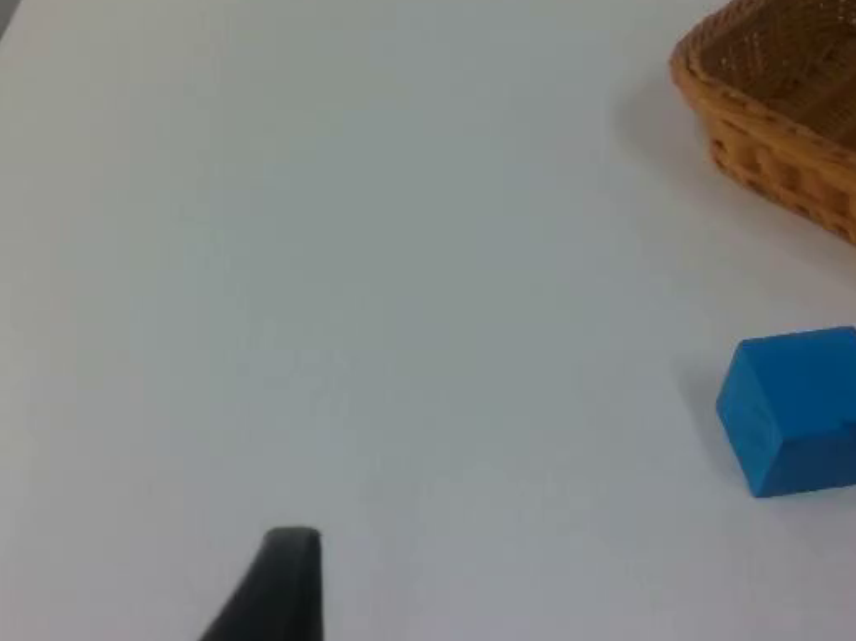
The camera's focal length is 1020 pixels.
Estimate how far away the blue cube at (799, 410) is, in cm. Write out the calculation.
Physical span ≈ 6.6 cm
Endpoints: (789, 335), (810, 491)
Span in the image = √((810 - 789)² + (491 - 335)²) = 157 px
Distance = focal length × physical span / span in the image = 1020 × 6.6 / 157 = 42.9 cm
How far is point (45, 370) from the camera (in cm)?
49.8
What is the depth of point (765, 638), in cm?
39.8
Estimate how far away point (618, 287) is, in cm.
51.5
